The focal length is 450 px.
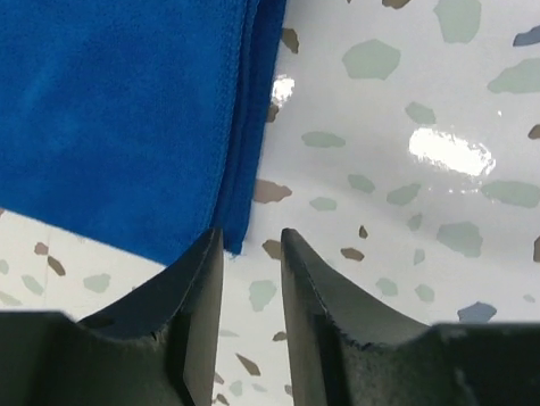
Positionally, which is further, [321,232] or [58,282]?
[58,282]

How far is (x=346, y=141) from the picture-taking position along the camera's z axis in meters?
0.176

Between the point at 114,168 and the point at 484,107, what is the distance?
0.151 metres

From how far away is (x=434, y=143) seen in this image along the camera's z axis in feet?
0.553

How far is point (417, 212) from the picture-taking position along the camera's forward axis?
0.183 m

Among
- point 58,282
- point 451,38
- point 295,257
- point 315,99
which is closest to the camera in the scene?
point 295,257

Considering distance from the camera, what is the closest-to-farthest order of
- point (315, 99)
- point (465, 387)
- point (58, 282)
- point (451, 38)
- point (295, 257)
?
point (465, 387) → point (295, 257) → point (451, 38) → point (315, 99) → point (58, 282)

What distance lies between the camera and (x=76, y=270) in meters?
0.244

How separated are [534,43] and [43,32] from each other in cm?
17.8

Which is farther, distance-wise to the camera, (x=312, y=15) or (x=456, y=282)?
(x=456, y=282)

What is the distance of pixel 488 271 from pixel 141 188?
0.152 m

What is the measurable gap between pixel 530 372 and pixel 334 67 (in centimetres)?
14.5

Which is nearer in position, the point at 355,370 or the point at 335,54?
the point at 355,370

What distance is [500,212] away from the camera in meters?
0.176

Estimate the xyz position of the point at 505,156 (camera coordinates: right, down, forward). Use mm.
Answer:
(86, -17, 165)

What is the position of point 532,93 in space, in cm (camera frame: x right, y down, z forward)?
(9.0, -3.7, 15.3)

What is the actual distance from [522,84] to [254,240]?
123 millimetres

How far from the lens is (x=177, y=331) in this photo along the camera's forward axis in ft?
0.227

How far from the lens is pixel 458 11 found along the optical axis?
0.480ft

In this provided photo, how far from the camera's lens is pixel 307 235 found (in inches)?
7.90

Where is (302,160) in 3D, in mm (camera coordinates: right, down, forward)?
(13, -17, 184)

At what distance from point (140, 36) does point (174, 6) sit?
0.021 metres

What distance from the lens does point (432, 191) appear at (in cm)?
17.8
